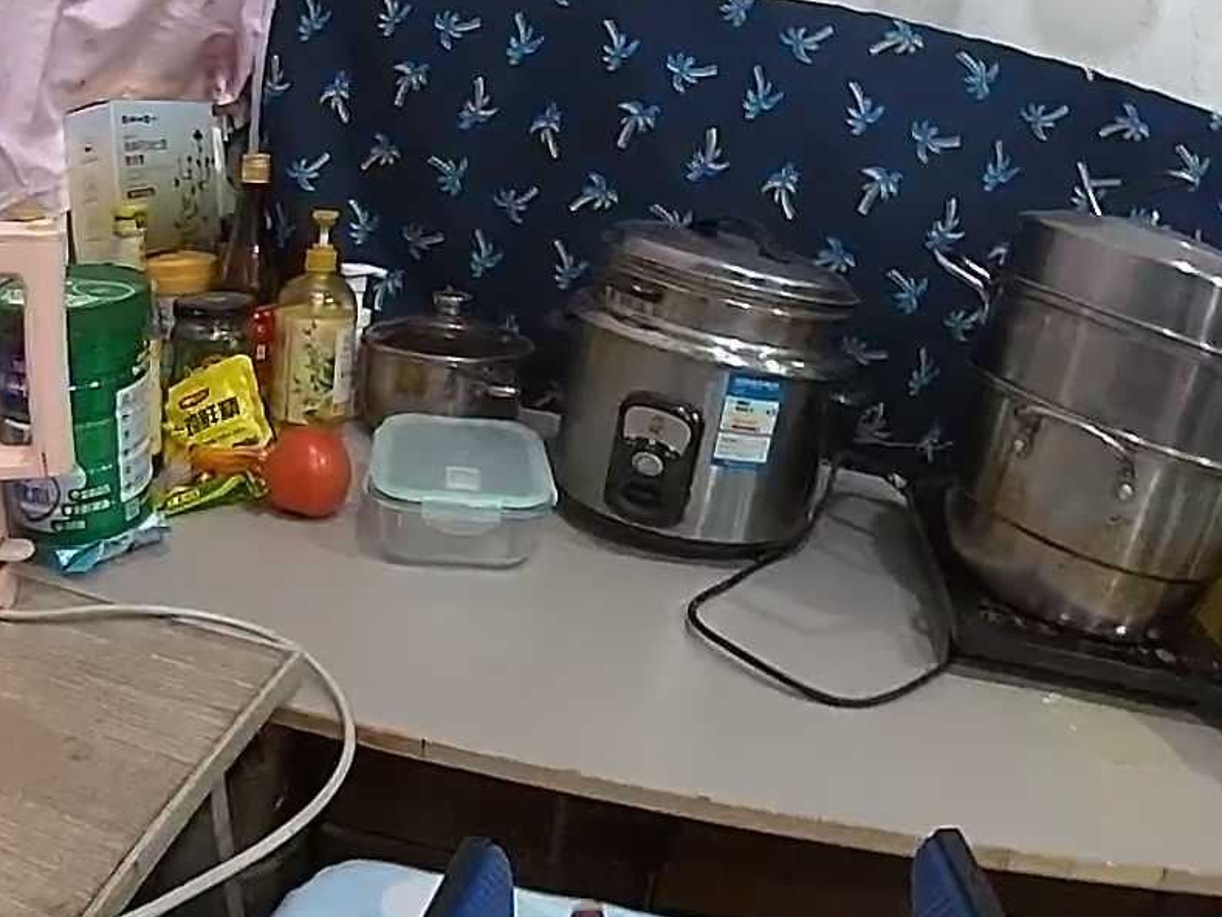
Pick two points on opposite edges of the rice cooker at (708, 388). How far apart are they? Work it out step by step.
Physical span ≈ 23.1 cm
Opposite edges: (570, 374), (838, 403)
Span in pixels = √((838 - 570)² + (403 - 374)²) = 270 px
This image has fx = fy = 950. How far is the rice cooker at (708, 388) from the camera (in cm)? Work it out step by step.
Distance = focal length × physical span / span in pixels = 950 × 23.1 / 270 = 81.3 cm
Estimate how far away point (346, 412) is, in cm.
89.4
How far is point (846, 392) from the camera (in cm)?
83.4
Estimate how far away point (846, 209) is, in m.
0.948
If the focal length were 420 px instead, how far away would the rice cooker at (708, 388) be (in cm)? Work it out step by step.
Distance = focal length × physical span / span in pixels = 420 × 23.1 / 270 = 35.9 cm
